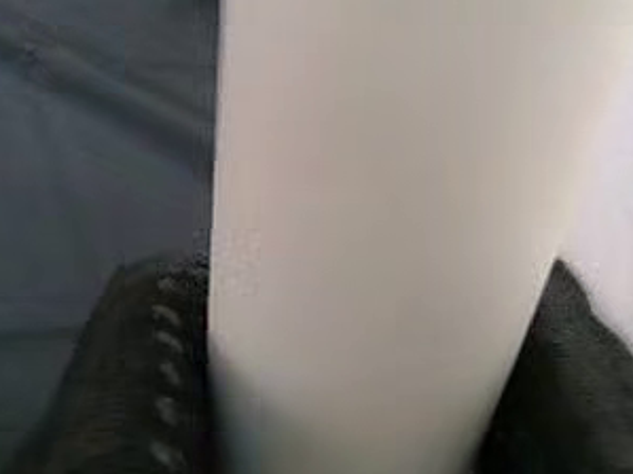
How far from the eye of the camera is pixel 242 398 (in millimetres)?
71

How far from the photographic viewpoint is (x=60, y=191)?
30.0cm

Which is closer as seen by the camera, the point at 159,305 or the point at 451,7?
the point at 451,7

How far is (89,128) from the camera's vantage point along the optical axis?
0.34m

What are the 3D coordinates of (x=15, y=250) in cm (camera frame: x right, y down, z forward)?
(-9.6, 0.4, 26.7)

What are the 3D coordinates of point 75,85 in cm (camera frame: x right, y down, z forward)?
(-10.3, -6.4, 35.8)

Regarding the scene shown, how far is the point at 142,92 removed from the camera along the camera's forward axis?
0.37 meters

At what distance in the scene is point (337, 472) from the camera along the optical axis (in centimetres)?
7.1

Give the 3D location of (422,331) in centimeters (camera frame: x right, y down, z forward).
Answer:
(0.8, 0.7, 6.3)

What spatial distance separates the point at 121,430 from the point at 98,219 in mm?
241

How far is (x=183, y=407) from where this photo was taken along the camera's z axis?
67 mm

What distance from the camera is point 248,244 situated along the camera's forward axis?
65mm

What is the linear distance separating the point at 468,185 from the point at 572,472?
0.076ft

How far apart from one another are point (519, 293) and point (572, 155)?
0.01 m

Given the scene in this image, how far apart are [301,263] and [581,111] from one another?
0.02 meters

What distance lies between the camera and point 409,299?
62 millimetres

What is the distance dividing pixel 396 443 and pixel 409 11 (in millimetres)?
34

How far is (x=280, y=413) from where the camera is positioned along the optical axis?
7.0cm

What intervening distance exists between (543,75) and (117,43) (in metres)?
0.37
